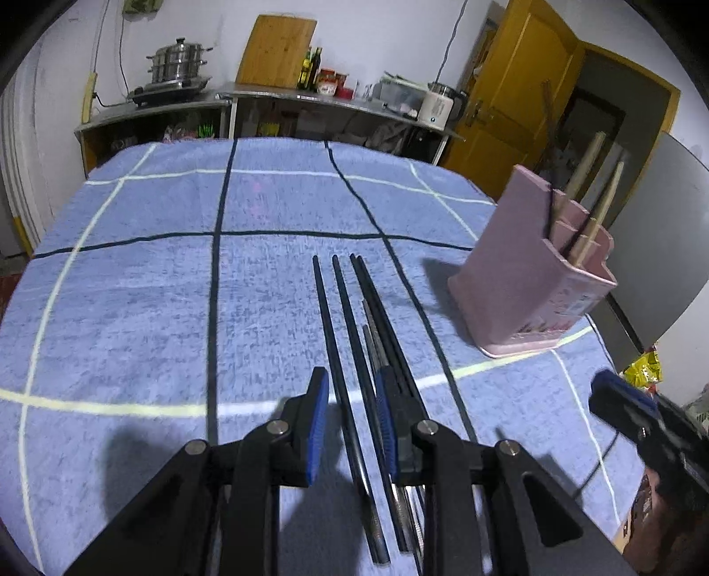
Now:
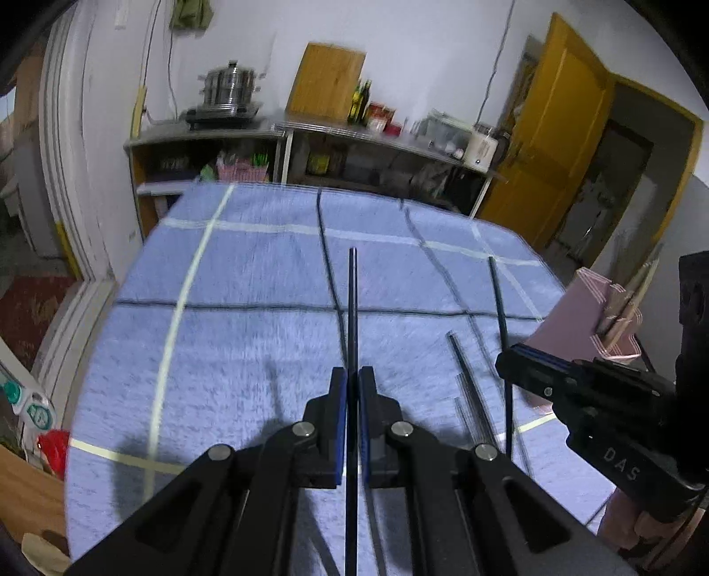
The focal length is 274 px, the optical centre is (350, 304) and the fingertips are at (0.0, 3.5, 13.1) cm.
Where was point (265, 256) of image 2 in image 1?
[164, 196]
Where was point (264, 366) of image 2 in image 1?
[128, 292]
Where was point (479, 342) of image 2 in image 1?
[396, 266]
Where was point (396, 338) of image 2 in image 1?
[281, 259]
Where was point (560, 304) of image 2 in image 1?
[496, 214]
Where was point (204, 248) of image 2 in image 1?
[113, 198]
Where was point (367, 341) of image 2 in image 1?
[243, 262]
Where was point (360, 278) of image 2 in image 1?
[254, 205]
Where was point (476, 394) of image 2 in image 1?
[386, 324]
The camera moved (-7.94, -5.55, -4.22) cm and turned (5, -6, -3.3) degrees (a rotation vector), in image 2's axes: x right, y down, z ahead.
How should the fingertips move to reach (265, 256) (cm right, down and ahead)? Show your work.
In image 1: (164, 196)
Lens distortion: too large to triangulate
Depth ≈ 31.5 cm
Right of the camera ≈ -10.3 cm
Down from the camera ≈ -5.8 cm
From the fingertips = (right, down, depth) − fingertips = (-10.3, -5.8, 31.5) − (0.0, 3.5, 13.1) = (-10.3, -9.3, 18.4) cm
Between the fingers? no
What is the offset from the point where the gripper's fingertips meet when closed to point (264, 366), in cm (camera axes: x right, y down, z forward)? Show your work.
In image 1: (128, 292)
Lens distortion: too large to triangulate
Depth ≈ 21.7 cm
Right of the camera ≈ -7.2 cm
Down from the camera ≈ 5.2 cm
From the fingertips = (right, down, depth) − fingertips = (-7.2, 5.2, 21.7) − (0.0, 3.5, 13.1) = (-7.2, 1.7, 8.6) cm
Between the fingers? no
